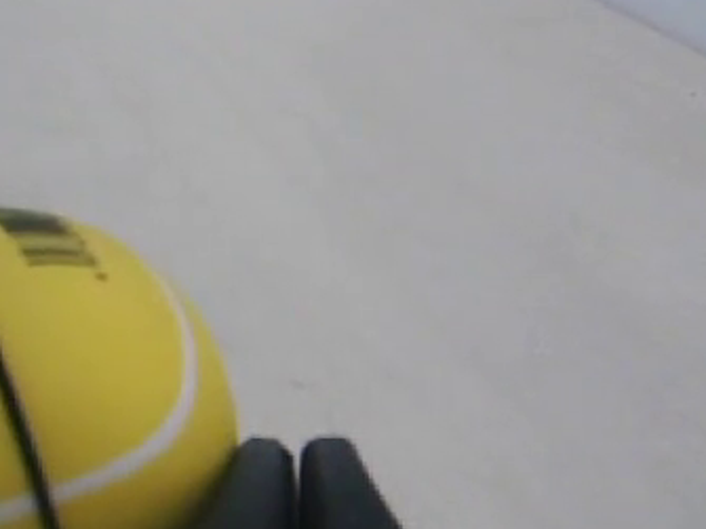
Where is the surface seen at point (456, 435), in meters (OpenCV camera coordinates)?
(0.032, 0.053, 0.328)

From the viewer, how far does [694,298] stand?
15.38 inches

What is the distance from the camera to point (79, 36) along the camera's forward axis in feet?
1.910

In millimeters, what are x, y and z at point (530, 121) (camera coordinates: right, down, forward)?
(86, -70, 507)

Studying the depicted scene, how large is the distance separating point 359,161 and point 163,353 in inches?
14.65

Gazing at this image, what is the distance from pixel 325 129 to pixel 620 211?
0.144m

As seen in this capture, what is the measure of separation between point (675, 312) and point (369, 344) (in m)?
0.113

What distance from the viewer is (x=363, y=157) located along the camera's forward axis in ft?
1.554

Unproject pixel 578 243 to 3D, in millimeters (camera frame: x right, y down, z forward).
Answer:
(90, -9, 419)

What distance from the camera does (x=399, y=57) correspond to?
1.863 ft

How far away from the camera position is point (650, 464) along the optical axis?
0.320 meters

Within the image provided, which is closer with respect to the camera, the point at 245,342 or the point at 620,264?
the point at 245,342

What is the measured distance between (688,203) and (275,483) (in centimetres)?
37.8

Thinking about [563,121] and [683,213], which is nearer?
[683,213]

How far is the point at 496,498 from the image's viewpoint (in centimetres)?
30.7

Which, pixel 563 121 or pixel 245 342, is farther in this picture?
pixel 563 121

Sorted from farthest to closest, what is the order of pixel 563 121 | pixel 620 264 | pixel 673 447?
pixel 563 121 → pixel 620 264 → pixel 673 447

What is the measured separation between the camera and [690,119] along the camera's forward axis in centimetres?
51.3

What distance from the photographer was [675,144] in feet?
1.607

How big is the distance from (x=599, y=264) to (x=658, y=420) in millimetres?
86

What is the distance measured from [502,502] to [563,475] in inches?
0.88

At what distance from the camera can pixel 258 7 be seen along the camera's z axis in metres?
0.627

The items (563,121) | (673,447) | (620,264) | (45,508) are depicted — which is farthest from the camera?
(563,121)
